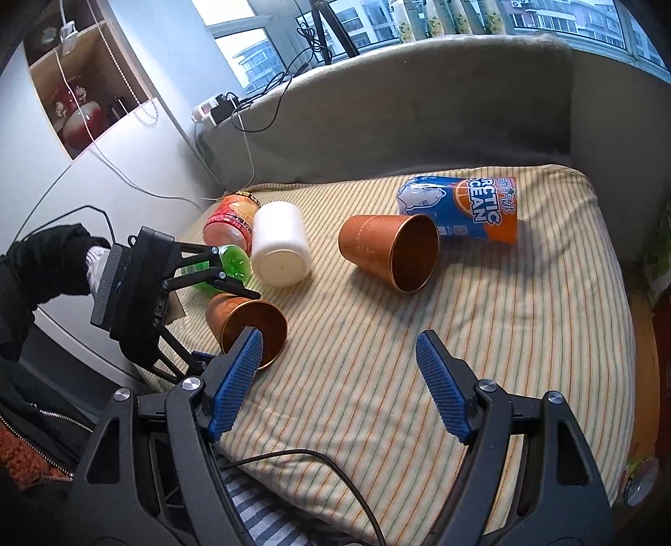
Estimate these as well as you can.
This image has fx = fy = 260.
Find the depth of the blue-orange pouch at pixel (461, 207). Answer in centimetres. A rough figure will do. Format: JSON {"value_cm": 21}
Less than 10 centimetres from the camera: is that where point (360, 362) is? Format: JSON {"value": false}
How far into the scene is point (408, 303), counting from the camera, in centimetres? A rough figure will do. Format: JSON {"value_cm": 23}
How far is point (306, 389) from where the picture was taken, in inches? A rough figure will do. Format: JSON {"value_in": 8}
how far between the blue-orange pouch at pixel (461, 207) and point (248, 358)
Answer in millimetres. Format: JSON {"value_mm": 205}
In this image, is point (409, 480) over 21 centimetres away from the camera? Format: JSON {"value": false}
